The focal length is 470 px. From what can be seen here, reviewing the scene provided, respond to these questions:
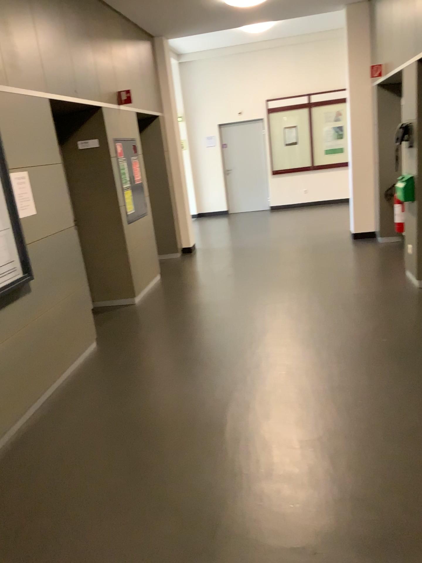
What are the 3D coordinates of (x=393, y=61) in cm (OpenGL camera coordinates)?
(177, 206, -450)

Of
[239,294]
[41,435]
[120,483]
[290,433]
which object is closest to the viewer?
[120,483]

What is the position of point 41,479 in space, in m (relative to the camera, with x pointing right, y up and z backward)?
(-0.89, -1.08, -2.46)

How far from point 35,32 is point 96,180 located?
1.59 metres

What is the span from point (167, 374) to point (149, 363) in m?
0.27

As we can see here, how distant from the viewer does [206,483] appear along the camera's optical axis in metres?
2.29

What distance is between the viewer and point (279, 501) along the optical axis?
212 cm

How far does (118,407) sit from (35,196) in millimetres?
1613

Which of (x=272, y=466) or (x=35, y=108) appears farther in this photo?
(x=35, y=108)

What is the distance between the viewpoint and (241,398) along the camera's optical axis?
303 cm

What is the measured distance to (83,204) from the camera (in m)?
4.88

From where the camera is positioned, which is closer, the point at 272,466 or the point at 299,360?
the point at 272,466

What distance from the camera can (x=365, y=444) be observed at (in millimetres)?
2445

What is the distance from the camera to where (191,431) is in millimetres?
2736

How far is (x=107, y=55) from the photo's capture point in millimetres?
4898

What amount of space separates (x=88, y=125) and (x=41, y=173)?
149 centimetres

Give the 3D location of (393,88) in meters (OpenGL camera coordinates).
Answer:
(1.92, 1.96, -4.89)

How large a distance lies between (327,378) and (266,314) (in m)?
1.31

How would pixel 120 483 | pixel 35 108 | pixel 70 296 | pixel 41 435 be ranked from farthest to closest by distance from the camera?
pixel 70 296 → pixel 35 108 → pixel 41 435 → pixel 120 483

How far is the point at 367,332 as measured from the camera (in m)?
3.77

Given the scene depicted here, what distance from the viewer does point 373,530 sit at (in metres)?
1.92

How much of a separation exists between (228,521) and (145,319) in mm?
2758

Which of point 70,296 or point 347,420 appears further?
point 70,296
